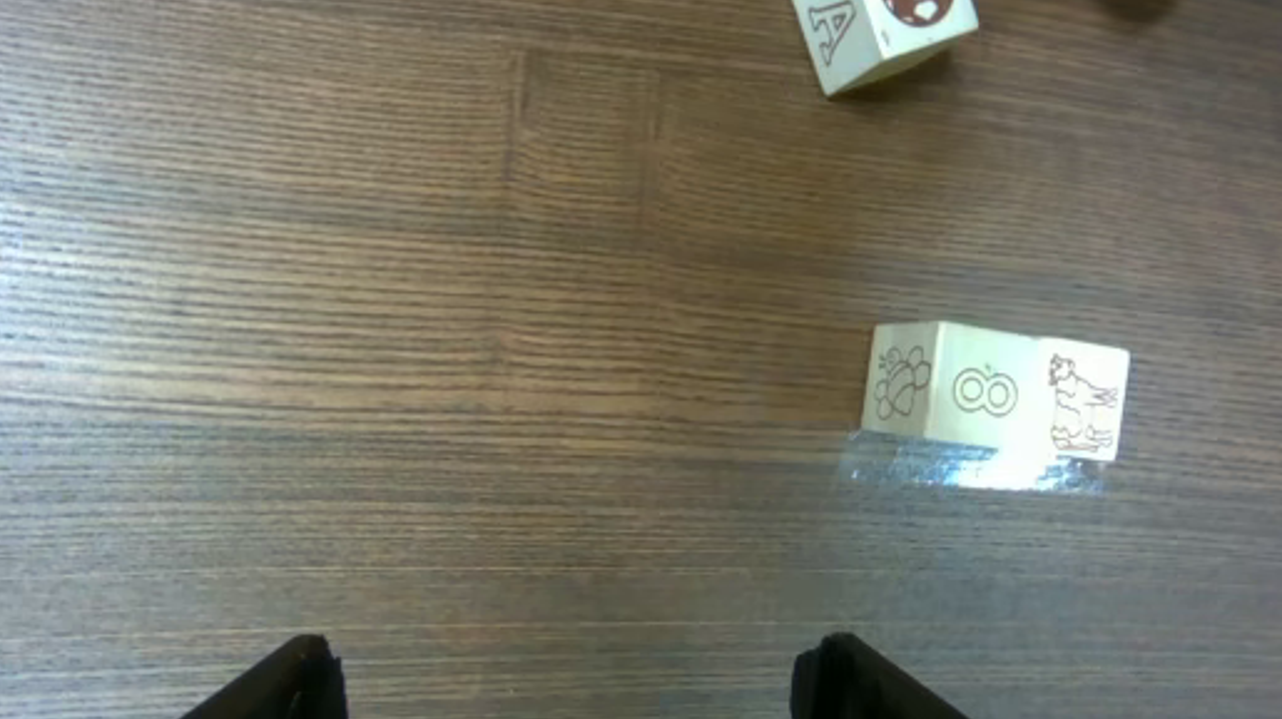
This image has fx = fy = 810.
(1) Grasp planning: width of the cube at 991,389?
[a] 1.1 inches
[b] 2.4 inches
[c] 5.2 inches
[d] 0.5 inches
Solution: [a] 1.1 inches
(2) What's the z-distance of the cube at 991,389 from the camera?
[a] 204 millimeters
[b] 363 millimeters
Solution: [a] 204 millimeters
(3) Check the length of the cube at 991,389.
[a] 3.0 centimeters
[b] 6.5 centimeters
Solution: [b] 6.5 centimeters
